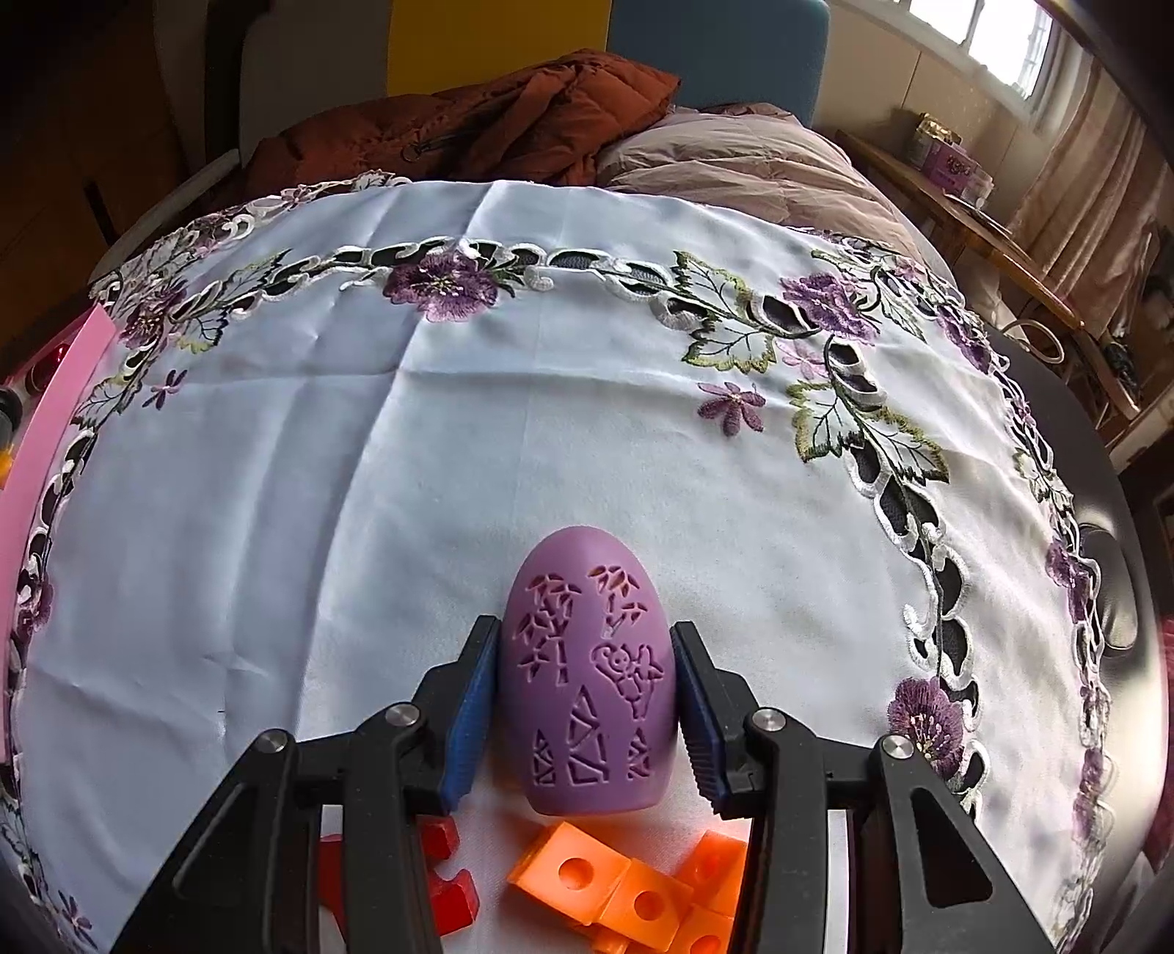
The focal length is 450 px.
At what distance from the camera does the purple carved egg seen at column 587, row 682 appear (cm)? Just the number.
9.0
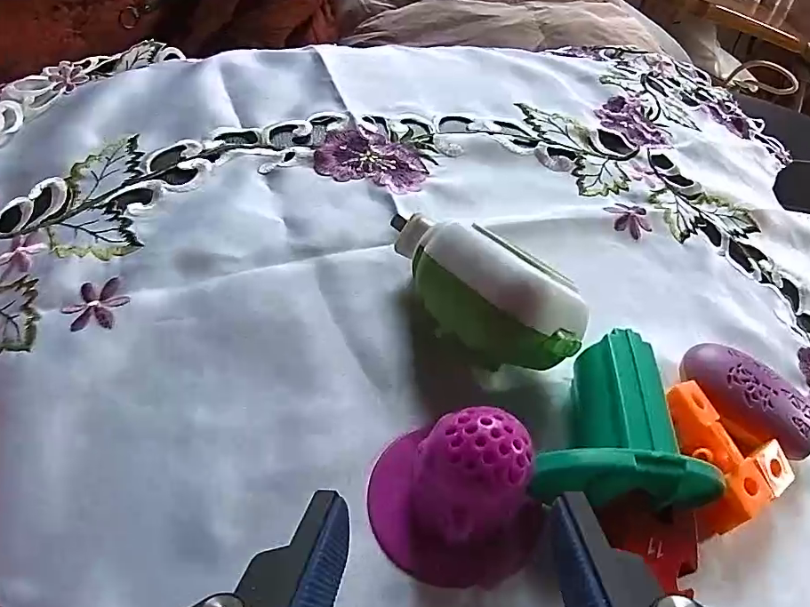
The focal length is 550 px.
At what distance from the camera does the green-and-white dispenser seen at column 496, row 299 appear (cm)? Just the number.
16.6
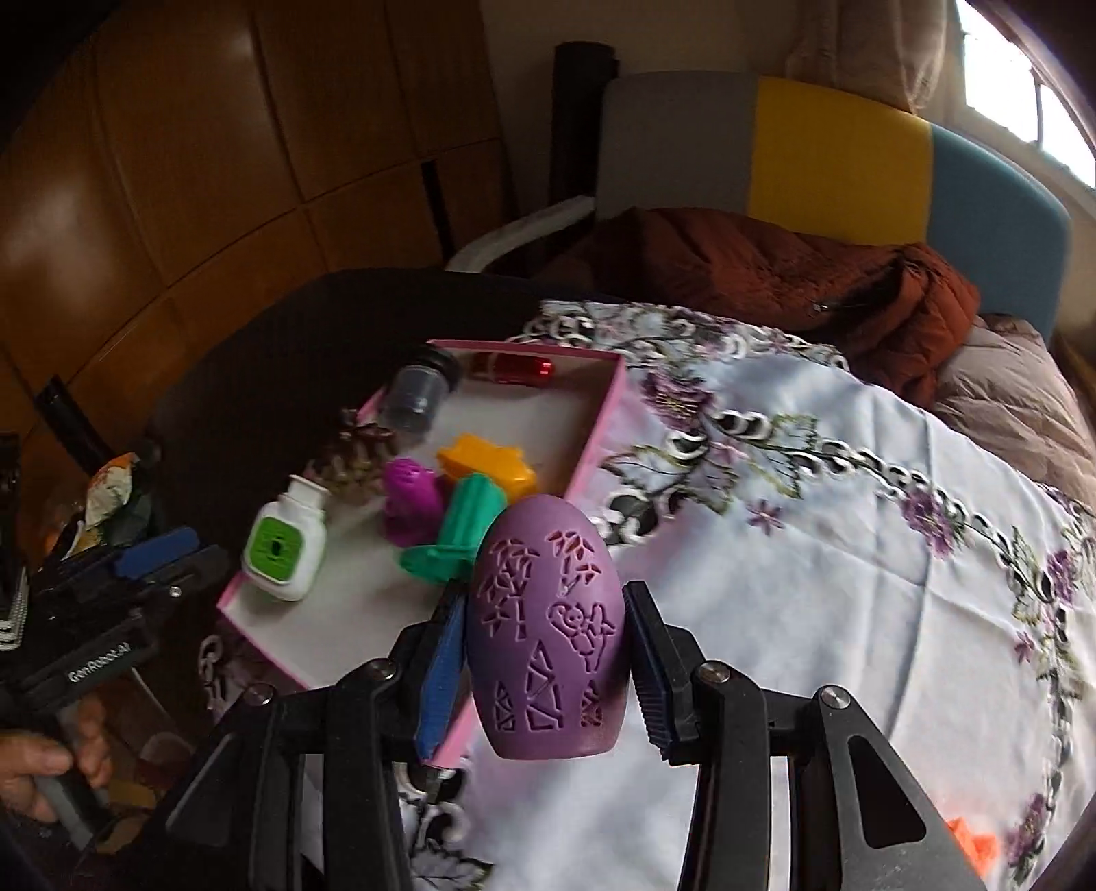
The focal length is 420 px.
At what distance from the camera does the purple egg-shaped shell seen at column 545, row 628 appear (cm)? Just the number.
9.3
